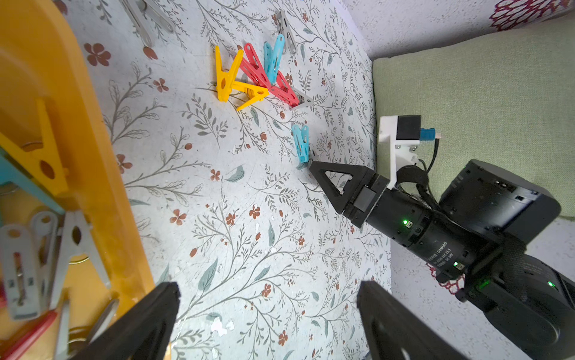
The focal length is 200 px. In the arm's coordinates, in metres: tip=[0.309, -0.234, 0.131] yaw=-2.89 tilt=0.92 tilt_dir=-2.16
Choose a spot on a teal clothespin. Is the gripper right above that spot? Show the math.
Teal clothespin: at (272, 54)
Where the gripper would land: (176, 247)
Gap right in the image ≈ 0.110 m
Gap up in the image ≈ 0.224 m
Image right, in the arm's axes = (cos(yaw), sin(yaw)) = (cos(-2.89), sin(-2.89)) = (-0.969, -0.249)
Image up, in the arm's axes = (-sin(yaw), cos(yaw)) = (0.249, -0.969)
Move = gap right * image right + gap up * image up = 0.110 * (-0.969, -0.249) + 0.224 * (0.249, -0.969) = (-0.051, -0.244) m
Target = tip + move = (0.309, -0.234) + (-0.051, -0.244) = (0.258, -0.478) m
Distance to move = sqrt((-0.051)^2 + (-0.244)^2) = 0.249 m
Lined up (within 0.02 m)? 0.249 >= 0.02, so no
